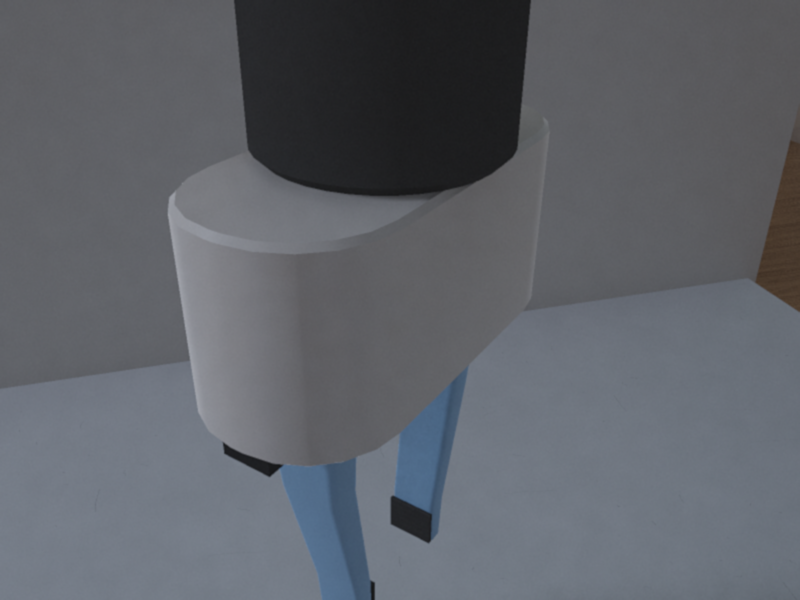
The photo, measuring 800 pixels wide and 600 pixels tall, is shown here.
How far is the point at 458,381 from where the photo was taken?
0.270 metres

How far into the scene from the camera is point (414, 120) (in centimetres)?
16.7

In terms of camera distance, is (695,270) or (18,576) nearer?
(18,576)

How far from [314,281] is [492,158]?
0.179 ft

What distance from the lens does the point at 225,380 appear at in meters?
0.179

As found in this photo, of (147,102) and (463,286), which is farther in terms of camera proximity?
(147,102)

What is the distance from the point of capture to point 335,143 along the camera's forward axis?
0.170 m

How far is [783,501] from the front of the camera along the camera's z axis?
58.7 centimetres

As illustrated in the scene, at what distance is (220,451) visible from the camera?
63.9cm

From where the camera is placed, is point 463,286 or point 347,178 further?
point 463,286

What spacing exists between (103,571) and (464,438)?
0.294 meters

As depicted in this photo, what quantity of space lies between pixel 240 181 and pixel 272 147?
1.2cm

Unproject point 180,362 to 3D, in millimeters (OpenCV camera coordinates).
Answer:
(-215, 61, 756)

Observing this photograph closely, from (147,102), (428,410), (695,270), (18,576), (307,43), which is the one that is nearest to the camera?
(307,43)

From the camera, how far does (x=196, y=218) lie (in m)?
0.166

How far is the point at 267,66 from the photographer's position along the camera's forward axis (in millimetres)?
170

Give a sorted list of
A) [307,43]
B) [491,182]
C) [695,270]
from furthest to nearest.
[695,270] → [491,182] → [307,43]

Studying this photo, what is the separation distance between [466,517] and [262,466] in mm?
409

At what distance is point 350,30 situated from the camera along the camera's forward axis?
15.7 centimetres

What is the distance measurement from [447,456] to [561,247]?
0.569 m

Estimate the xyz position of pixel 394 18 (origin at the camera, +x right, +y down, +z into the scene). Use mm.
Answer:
(-1, -57, 155)

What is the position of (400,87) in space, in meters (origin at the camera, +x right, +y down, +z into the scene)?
(0.000, -0.045, 0.163)

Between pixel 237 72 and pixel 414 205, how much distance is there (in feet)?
1.710
